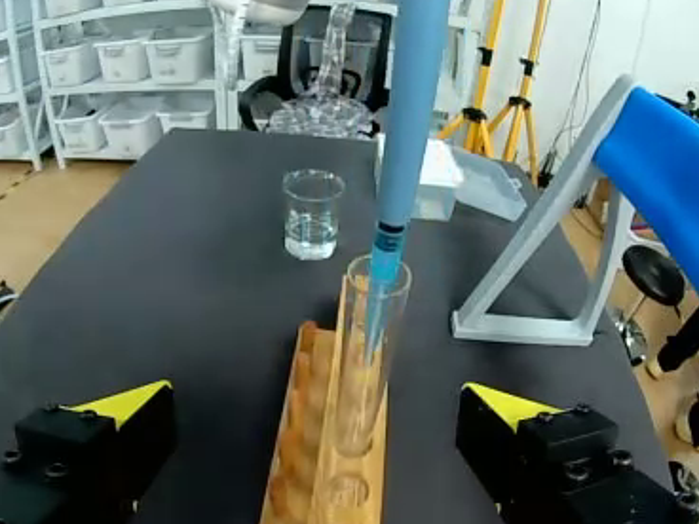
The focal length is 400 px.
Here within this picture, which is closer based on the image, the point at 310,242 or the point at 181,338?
the point at 181,338

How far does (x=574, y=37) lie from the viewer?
6.038 ft

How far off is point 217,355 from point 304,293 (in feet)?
0.371

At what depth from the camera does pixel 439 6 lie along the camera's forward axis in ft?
0.232

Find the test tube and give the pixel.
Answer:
(369, 363)

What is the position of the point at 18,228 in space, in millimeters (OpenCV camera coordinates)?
(-1679, -155, 1523)

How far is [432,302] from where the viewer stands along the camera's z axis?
1.355ft

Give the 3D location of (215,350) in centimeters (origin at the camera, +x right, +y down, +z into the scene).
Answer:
(-11.8, 7.9, 33.6)

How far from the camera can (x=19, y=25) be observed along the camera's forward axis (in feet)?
4.703

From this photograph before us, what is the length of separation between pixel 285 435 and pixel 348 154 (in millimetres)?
501

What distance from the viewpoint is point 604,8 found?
169.4 centimetres

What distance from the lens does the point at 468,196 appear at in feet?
1.744

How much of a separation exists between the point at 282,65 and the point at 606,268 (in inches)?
56.85

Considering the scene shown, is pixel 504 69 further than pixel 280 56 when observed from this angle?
Yes

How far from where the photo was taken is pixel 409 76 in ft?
0.270

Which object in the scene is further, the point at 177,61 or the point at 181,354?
the point at 177,61

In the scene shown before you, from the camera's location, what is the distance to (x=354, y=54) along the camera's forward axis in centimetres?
148.9

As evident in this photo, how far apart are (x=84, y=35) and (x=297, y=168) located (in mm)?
2438
